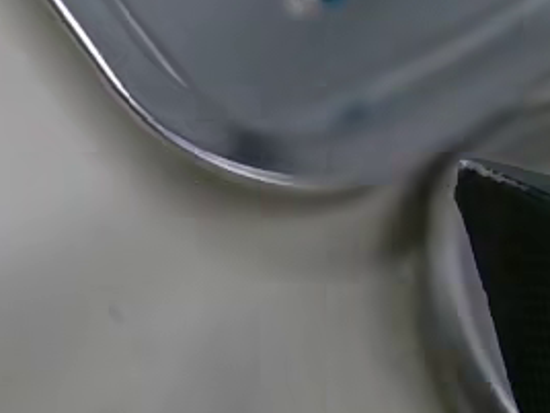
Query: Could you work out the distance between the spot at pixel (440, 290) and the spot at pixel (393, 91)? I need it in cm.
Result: Roughly 4.7cm
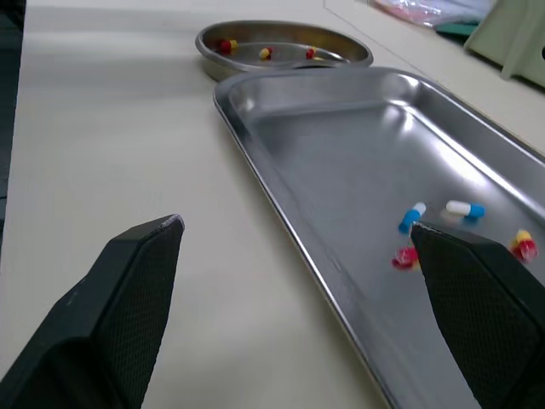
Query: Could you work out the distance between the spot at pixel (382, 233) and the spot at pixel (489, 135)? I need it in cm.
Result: Roughly 14.7cm
